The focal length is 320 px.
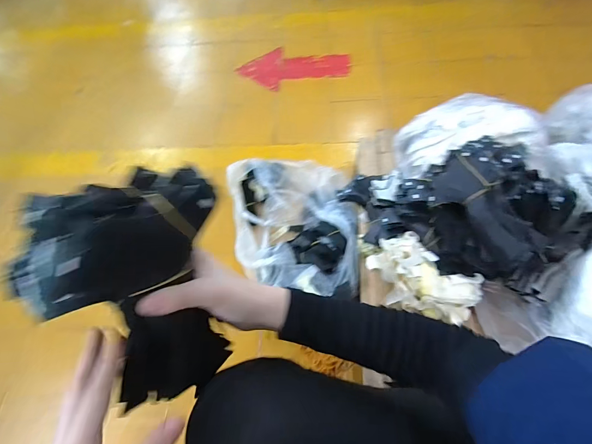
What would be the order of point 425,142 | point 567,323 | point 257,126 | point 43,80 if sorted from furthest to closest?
point 43,80 > point 257,126 > point 425,142 > point 567,323

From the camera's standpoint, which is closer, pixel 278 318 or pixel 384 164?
pixel 278 318

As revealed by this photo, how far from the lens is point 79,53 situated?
4.283ft

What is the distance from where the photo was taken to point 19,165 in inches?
41.33

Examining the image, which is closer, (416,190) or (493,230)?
(493,230)

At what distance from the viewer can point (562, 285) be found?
59.1 centimetres

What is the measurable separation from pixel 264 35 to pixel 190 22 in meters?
0.443

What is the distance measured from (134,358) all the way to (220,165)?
0.796m

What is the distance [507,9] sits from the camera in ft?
4.574

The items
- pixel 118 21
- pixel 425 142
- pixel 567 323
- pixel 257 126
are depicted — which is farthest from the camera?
pixel 118 21

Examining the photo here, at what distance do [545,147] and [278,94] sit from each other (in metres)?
0.810

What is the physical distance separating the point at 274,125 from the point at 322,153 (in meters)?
0.194

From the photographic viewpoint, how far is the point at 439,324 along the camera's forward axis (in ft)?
1.112

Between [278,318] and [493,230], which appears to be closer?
[278,318]

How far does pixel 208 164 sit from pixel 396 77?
719 mm

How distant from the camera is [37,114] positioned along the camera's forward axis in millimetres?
1121

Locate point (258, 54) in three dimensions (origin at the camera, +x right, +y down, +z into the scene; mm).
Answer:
(-149, -676, 1300)

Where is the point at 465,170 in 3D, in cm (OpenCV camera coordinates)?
(31.8, -9.6, 60.0)

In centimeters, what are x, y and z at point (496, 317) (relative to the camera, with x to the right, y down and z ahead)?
(38.0, 18.1, 60.2)

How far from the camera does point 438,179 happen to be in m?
0.645

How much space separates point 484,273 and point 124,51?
1.527 meters

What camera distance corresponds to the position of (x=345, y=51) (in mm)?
1305

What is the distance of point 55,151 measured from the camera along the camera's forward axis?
1.078m
